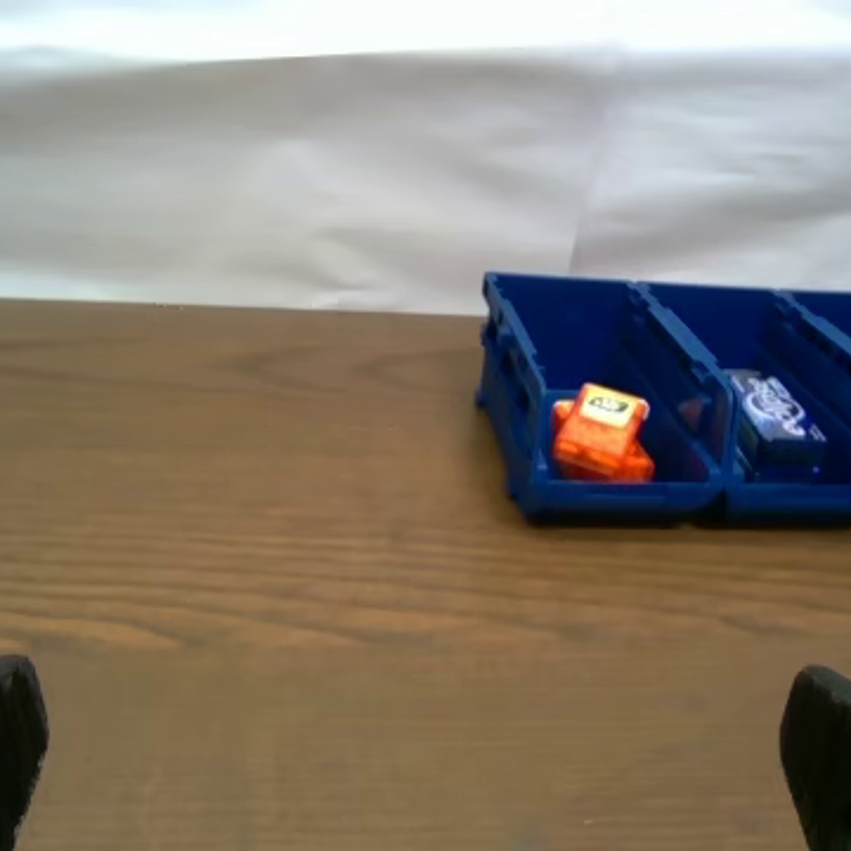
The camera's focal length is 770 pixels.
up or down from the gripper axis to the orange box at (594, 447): Down
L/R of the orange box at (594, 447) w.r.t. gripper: Right
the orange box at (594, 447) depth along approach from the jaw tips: 284 millimeters
